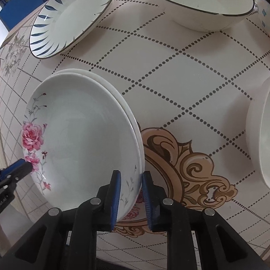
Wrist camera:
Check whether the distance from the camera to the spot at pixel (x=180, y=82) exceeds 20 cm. no
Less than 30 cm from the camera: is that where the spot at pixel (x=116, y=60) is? yes
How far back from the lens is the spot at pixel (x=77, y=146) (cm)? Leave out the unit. 16.0
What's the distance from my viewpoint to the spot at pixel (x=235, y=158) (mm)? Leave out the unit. 130
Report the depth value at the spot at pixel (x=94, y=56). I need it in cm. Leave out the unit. 15.6
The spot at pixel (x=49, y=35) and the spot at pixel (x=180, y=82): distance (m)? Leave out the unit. 0.239
